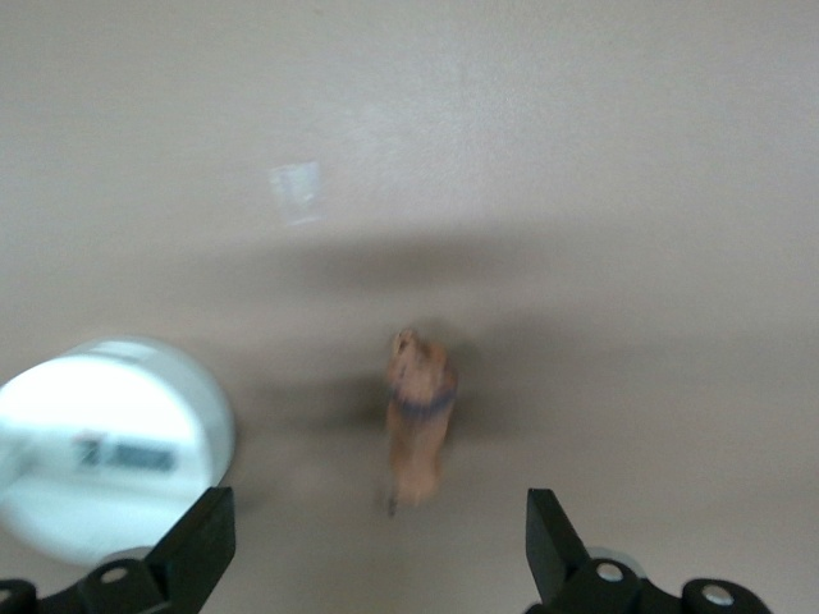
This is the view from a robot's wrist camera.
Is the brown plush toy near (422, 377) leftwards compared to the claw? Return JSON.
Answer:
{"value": false}
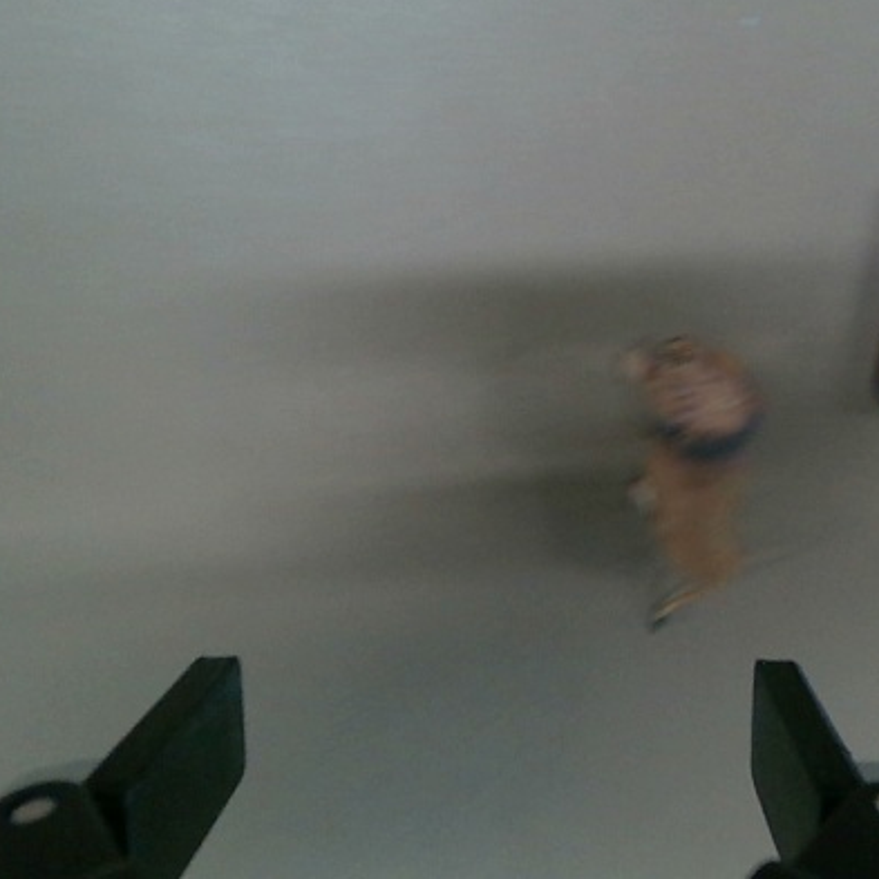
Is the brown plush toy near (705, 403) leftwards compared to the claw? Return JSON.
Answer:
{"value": false}
